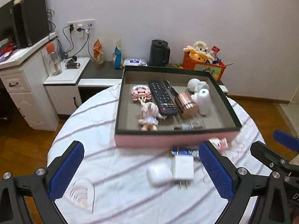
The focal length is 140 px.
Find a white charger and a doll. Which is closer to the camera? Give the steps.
White charger: pixel (183, 167), depth ≈ 22.8 cm
Doll: pixel (149, 116), depth ≈ 30.3 cm
Depths: 22.8 < 30.3
Answer: white charger
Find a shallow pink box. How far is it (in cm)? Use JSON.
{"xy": [177, 140], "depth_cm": 25.9}
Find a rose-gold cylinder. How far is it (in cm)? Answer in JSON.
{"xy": [186, 103], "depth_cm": 31.8}
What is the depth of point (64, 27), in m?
0.94
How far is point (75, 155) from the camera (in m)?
0.09
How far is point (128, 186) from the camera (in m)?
0.21
